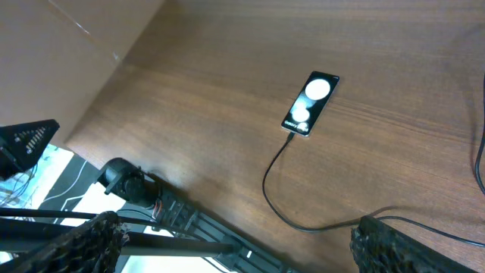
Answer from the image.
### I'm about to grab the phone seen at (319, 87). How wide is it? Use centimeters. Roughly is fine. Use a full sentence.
The phone seen at (319, 87) is approximately 7 centimeters in width.

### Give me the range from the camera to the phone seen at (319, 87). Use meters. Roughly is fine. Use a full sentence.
The z-distance from the camera to the phone seen at (319, 87) is 0.58 meters.

